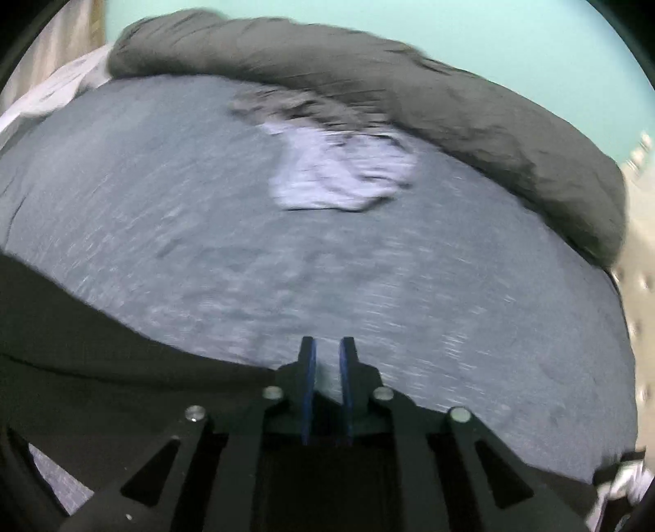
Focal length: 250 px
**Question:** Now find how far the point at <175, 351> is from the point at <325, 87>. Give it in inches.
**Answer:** 21.0 inches

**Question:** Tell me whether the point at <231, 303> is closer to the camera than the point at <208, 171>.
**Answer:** yes

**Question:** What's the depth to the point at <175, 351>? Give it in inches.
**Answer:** 5.9 inches

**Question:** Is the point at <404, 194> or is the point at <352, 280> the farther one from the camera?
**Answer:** the point at <404, 194>

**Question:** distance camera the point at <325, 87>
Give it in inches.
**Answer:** 16.2 inches

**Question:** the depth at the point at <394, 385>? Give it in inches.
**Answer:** 6.9 inches

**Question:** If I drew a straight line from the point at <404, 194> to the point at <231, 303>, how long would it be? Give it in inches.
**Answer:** 10.1 inches

